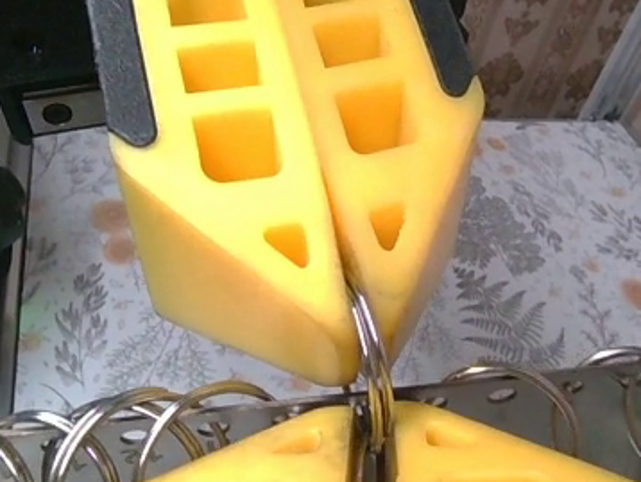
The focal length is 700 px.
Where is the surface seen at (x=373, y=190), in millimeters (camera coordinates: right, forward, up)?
(7, 89, 6)

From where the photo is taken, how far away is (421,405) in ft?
0.29

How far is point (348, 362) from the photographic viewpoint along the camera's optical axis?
0.09 meters

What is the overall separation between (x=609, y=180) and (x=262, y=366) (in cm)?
48.8

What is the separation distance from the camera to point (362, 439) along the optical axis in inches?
3.46

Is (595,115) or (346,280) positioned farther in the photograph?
(595,115)

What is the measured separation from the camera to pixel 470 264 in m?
0.65

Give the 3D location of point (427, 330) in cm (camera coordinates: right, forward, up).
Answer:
(8.9, 58.9, -7.4)

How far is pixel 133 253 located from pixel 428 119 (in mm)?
520

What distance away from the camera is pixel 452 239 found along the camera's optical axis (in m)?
0.10

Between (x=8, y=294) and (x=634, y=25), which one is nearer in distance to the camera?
(x=8, y=294)

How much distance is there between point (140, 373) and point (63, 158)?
0.24 m

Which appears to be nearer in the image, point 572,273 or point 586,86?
point 572,273

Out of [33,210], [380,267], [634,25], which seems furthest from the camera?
[634,25]

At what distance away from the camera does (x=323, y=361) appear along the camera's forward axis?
0.288 feet

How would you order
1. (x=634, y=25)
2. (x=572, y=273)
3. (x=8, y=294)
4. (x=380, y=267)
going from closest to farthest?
(x=380, y=267) < (x=8, y=294) < (x=572, y=273) < (x=634, y=25)

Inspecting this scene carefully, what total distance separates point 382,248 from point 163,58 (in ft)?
0.12

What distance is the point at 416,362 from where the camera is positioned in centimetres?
56.5

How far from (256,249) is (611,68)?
0.94 meters

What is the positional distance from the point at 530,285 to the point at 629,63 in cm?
42.8

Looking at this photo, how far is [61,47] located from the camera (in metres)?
0.13

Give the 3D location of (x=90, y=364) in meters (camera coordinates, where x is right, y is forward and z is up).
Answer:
(-0.161, 0.511, -0.086)

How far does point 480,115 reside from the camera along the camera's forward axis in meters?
0.10
